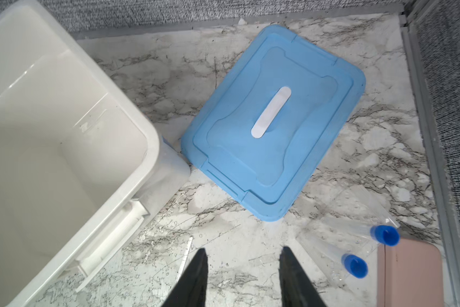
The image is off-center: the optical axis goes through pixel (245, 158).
Operator: Please provide the camera-relative position of the lid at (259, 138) as an (x, y, z) triple in inches, using the convention x forward, y right, z up.
Robot: (13.4, 1.4, 1.2)
